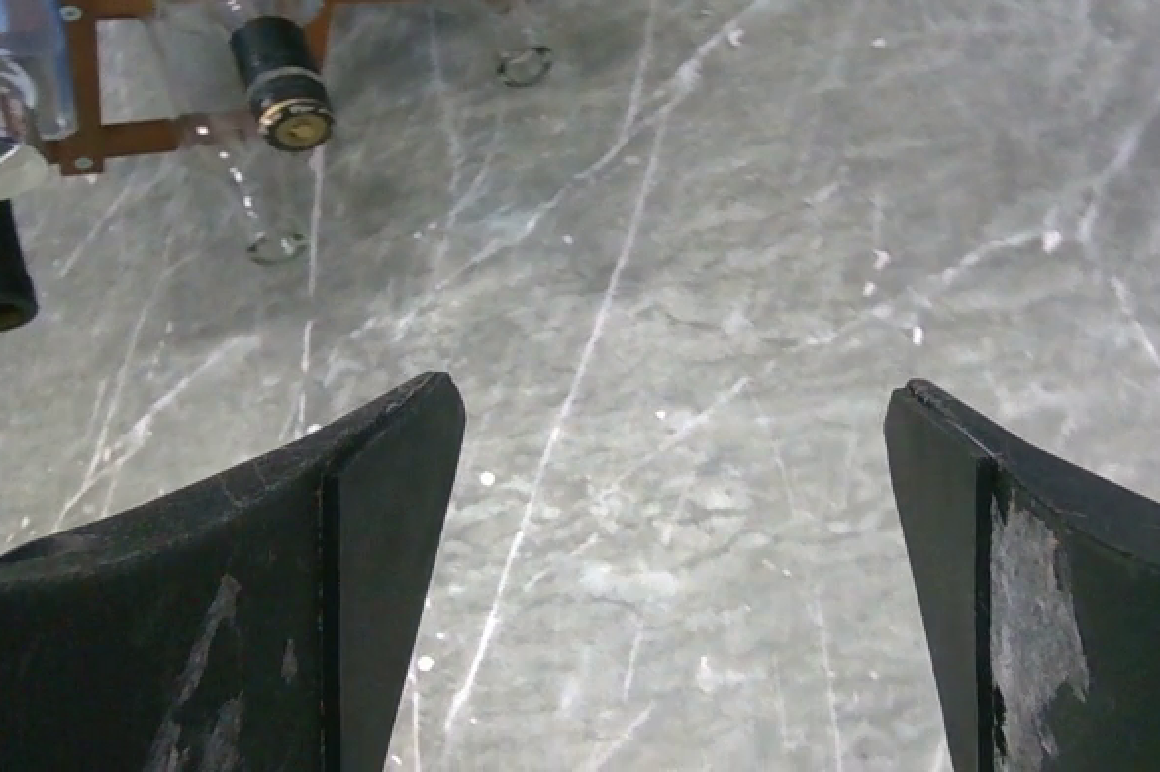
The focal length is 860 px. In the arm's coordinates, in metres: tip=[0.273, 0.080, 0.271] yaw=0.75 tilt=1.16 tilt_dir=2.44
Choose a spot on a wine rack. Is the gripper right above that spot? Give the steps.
Wine rack: pixel (82, 159)
Spot straight below the gripper: (844, 482)
Gap right in the picture ≈ -0.379 m
Gap up in the picture ≈ 0.163 m
Picture right, in the arm's axes = (cos(yaw), sin(yaw)) = (cos(0.75), sin(0.75)) = (0.732, 0.682)
Picture up, in the arm's axes = (-sin(yaw), cos(yaw)) = (-0.682, 0.732)
Move = gap right · picture right + gap up · picture up = -0.379 · (0.732, 0.682) + 0.163 · (-0.682, 0.732) = (-0.389, -0.139) m
Goal = tip + move = (0.273, 0.080) + (-0.389, -0.139) = (-0.116, -0.059) m
Length of the move = √((-0.389)² + (-0.139)²) = 0.413 m
Lined up (within 0.02 m)? 0.413 ≥ 0.02, so no
